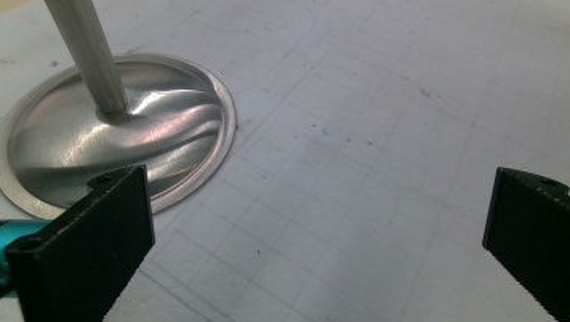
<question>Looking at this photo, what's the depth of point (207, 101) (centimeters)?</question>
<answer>Roughly 24.2 centimeters from the viewpoint.</answer>
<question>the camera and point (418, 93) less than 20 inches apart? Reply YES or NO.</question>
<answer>YES</answer>
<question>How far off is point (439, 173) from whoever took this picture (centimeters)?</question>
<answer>Maybe 22.0 centimeters.</answer>
